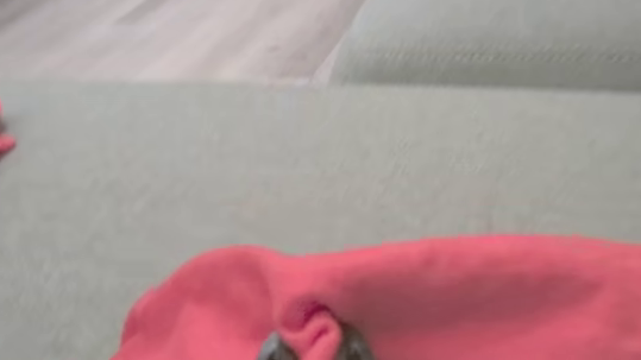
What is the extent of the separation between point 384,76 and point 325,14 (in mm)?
1138

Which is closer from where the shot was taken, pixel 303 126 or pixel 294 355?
pixel 294 355

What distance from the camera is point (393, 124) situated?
30.6 centimetres

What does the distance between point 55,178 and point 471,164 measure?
207 mm

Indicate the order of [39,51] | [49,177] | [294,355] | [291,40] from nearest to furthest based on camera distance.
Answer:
[294,355] → [49,177] → [291,40] → [39,51]

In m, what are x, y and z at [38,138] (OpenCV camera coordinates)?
(-0.167, -0.024, 0.354)

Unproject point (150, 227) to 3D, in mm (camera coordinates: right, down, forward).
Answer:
(-73, 21, 253)

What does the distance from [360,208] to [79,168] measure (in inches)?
6.29

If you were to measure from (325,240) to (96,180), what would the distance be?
136mm

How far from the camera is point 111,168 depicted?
1.003 ft

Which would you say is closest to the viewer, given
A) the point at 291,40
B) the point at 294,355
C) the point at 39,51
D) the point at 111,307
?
the point at 294,355

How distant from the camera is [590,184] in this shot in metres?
0.236

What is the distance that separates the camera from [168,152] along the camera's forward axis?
31.1cm

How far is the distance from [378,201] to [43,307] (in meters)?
0.139

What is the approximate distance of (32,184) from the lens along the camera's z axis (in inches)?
11.92

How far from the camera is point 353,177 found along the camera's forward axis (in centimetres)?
26.4

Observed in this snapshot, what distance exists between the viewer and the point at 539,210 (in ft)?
0.738

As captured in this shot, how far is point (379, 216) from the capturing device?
23.3 centimetres

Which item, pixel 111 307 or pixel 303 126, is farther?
pixel 303 126

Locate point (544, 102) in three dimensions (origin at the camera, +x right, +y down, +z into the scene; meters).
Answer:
(0.111, -0.037, 0.307)

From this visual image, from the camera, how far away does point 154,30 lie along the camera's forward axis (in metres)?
1.720

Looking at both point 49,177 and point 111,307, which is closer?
point 111,307
